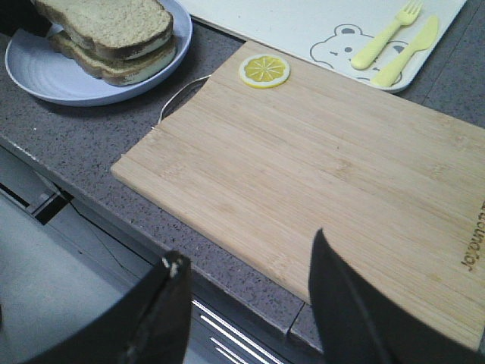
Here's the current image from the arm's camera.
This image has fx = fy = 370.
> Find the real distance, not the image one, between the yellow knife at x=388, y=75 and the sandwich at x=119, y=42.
303mm
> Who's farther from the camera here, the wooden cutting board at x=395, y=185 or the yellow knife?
the yellow knife
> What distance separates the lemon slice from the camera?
427mm
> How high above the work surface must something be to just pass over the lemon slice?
20mm
